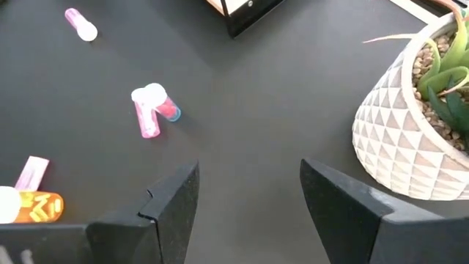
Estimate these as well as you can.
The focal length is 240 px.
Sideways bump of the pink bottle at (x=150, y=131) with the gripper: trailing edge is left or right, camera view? right
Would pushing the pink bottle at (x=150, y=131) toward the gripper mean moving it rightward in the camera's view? yes
